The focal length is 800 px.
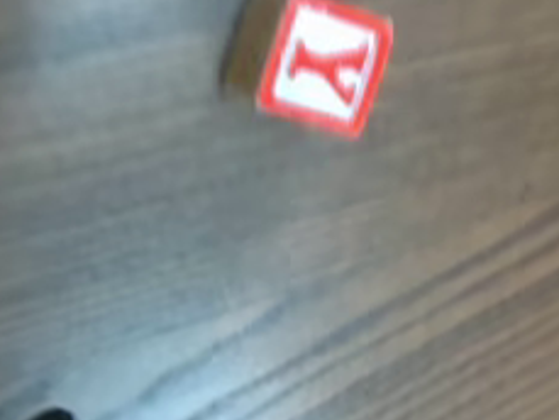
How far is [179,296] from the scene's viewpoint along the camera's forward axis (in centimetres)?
23.3

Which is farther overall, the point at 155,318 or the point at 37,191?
the point at 155,318

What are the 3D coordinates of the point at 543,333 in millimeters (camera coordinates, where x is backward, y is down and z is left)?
(-281, 45, -96)

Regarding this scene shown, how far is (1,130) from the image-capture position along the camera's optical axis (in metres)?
0.204

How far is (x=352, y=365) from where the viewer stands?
258 mm

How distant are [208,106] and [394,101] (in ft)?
0.184

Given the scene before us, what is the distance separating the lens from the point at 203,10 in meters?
0.211

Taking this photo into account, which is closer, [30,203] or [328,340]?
[30,203]

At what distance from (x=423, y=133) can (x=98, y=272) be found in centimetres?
10.3

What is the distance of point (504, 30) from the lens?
0.240m

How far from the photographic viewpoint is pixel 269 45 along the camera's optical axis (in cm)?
18.8

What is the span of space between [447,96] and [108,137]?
102mm

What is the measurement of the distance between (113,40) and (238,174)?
0.050 m

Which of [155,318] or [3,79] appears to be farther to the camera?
[155,318]

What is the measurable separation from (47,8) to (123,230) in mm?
61

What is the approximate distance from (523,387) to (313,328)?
0.297 feet

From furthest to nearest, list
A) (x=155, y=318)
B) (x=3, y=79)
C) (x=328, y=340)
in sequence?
(x=328, y=340)
(x=155, y=318)
(x=3, y=79)

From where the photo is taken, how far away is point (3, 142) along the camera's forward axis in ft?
0.675

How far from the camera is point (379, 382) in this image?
0.264 m

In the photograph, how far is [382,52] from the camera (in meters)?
0.196

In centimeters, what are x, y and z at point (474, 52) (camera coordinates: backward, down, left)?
(-24.0, -4.9, -6.1)

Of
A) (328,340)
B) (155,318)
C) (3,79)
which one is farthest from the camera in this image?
(328,340)

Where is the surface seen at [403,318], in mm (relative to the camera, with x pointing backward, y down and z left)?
(-260, 36, -41)
